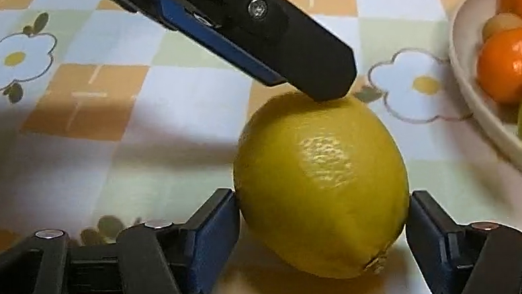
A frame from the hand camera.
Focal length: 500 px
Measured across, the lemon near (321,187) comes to 45 millimetres.
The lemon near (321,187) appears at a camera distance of 116 millimetres.
